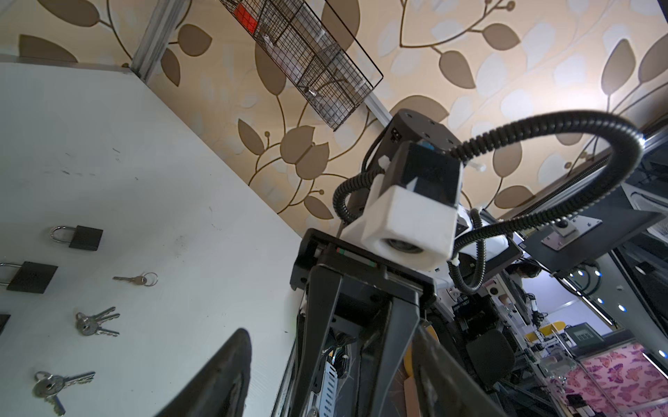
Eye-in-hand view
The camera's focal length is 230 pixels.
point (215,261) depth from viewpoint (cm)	47
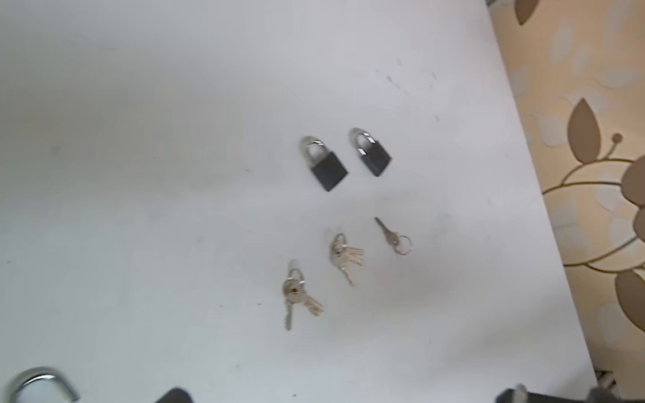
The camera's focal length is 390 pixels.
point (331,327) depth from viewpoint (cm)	37
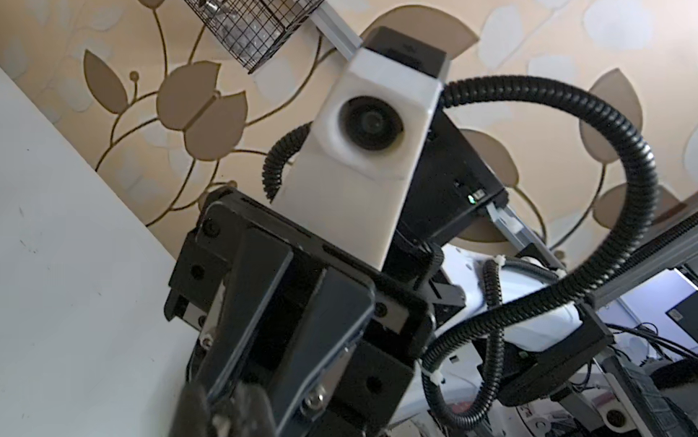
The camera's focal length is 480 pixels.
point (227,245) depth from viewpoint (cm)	19
